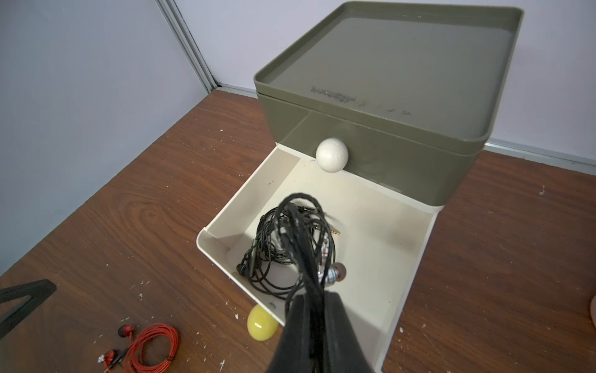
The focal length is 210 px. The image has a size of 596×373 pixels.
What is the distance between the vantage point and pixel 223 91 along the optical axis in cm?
66.4

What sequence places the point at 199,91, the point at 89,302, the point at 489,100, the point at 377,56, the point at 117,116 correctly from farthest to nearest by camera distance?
the point at 199,91
the point at 117,116
the point at 89,302
the point at 377,56
the point at 489,100

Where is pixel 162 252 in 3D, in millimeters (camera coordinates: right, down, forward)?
(-260, 108, 372)

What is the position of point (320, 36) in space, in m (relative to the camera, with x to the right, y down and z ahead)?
(0.014, -0.158, 0.235)

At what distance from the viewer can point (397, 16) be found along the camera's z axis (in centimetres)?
24.2

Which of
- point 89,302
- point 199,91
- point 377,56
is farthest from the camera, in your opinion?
point 199,91

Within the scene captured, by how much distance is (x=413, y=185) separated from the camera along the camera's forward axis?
17.2cm

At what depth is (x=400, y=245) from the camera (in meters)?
0.237

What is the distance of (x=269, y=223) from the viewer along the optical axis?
0.254m

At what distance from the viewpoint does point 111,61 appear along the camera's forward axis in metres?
0.480

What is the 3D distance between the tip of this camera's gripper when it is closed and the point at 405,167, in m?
0.121

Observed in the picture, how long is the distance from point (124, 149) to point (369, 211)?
64.1cm

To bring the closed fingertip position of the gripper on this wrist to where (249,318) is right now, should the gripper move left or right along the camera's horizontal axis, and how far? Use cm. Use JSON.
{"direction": "left", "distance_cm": 5.5}

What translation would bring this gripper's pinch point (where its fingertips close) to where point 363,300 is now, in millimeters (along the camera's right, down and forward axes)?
(57, 57, 119)

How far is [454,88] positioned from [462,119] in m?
0.033

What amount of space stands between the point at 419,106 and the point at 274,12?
40.6 cm

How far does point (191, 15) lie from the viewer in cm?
52.2

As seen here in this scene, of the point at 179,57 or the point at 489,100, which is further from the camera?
the point at 179,57

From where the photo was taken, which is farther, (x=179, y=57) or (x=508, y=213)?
(x=179, y=57)

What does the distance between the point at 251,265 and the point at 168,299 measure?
193 mm

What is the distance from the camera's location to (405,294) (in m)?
0.178

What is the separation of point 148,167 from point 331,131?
0.534 m

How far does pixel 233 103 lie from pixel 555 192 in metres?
0.709

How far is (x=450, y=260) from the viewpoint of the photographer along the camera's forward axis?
290 millimetres

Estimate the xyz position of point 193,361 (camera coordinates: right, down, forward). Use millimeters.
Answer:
(-150, 211, 271)

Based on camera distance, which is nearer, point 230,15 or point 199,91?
point 230,15

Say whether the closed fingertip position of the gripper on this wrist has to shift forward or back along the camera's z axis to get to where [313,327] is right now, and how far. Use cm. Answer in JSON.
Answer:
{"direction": "back", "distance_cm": 2.2}
